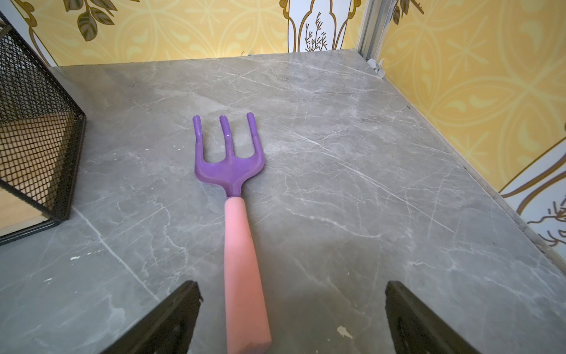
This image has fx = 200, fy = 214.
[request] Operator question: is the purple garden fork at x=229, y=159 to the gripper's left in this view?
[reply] yes
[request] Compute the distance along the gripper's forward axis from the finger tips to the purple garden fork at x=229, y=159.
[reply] 13.9 cm
